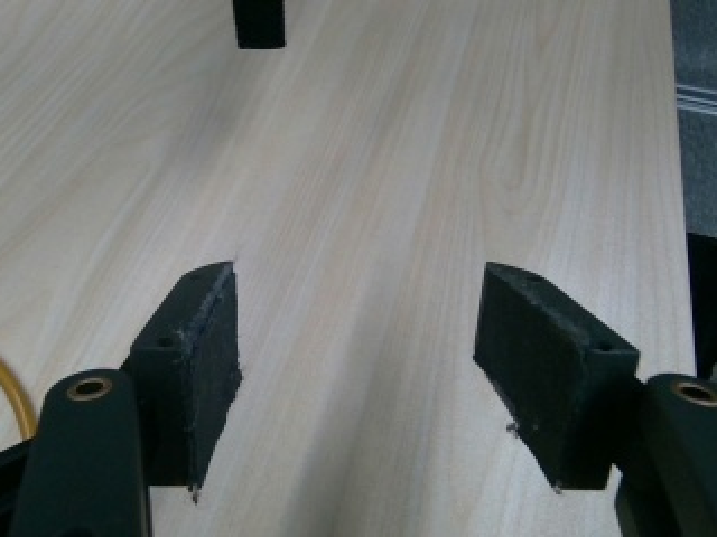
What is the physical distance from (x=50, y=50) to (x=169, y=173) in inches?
4.93

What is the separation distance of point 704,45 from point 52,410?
70.77 inches

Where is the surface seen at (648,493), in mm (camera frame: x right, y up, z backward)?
(40, -31, -70)

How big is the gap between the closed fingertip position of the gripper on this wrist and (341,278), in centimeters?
7.9

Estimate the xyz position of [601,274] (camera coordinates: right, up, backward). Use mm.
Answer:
(95, -2, -200)

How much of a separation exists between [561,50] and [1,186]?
29.3cm

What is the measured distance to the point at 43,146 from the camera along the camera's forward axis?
0.221m

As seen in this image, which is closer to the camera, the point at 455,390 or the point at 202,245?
the point at 455,390

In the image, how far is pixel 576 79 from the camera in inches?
10.33

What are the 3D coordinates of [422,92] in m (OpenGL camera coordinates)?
(0.032, 0.090, -0.251)

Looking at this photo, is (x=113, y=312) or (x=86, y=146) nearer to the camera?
(x=113, y=312)

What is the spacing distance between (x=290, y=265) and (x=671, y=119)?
200 millimetres

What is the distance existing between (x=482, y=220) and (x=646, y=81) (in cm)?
13.4

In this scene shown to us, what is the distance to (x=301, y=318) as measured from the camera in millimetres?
182

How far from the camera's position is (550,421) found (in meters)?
0.081

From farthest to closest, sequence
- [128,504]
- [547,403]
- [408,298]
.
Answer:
[408,298], [547,403], [128,504]

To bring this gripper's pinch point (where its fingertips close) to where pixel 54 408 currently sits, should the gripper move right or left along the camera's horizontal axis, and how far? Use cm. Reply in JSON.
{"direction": "left", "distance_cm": 4.0}

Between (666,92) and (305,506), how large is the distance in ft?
0.857

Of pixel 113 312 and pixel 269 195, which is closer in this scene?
pixel 113 312

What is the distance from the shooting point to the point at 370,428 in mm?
164

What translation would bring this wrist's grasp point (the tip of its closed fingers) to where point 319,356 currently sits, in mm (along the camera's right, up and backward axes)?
(-14, -24, -61)

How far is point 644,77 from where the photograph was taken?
0.265m

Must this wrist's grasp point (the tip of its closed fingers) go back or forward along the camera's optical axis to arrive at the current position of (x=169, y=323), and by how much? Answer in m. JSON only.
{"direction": "back", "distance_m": 0.037}

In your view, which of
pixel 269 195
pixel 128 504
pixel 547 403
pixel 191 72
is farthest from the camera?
pixel 191 72

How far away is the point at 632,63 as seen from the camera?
0.888 ft

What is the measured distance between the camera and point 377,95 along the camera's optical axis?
0.818 feet

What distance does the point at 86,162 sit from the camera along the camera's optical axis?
0.713 ft
